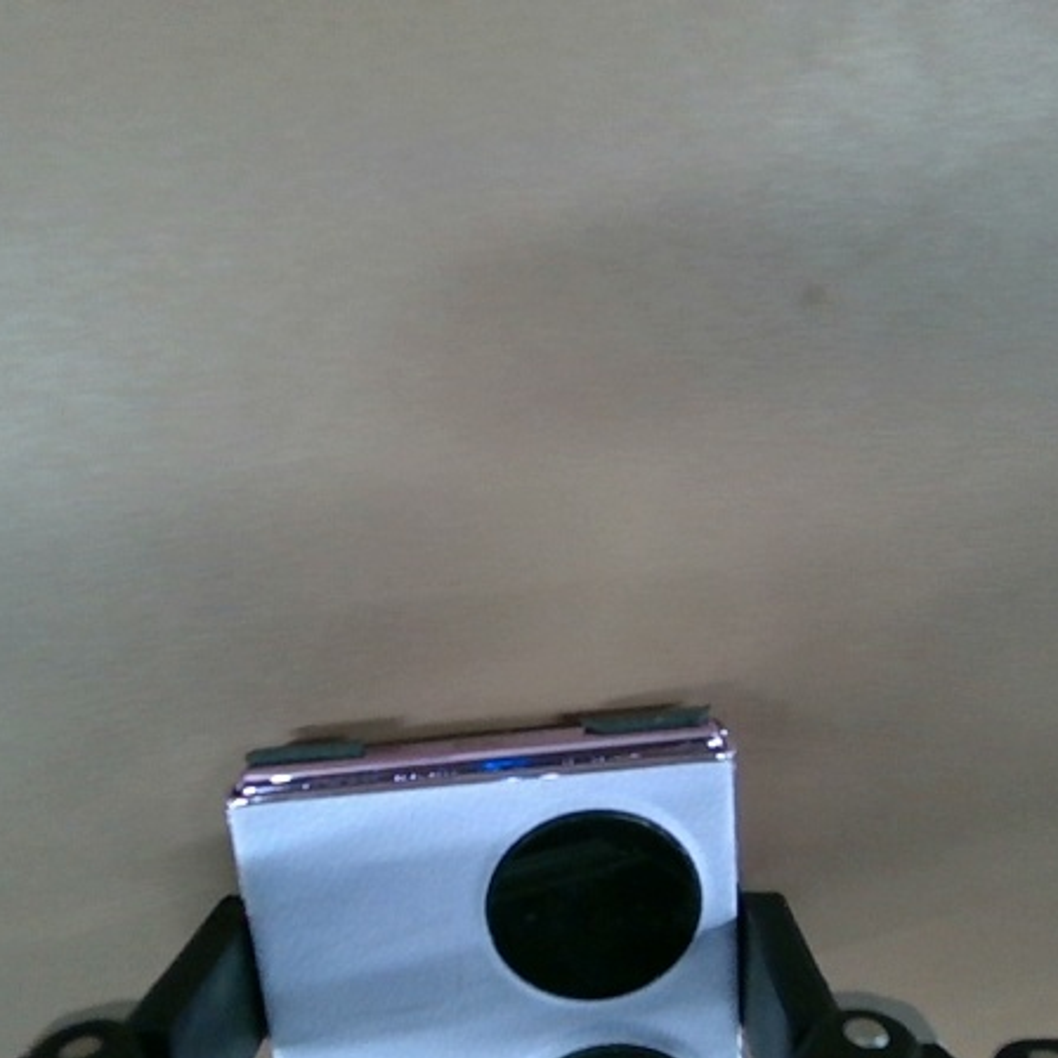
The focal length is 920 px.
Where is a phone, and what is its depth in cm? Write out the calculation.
Location: (492, 915)
Edge pixels: (254, 934), (736, 919)
Span in pixels = √((736 - 254)² + (934 - 919)²) = 482 px
True span ≈ 7.3 cm
Distance from the camera = focal length · true span / span in pixels = 920 · 7.3 / 482 = 13.9 cm
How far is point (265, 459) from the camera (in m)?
0.131
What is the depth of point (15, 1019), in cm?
14.9
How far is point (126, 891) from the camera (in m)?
0.145
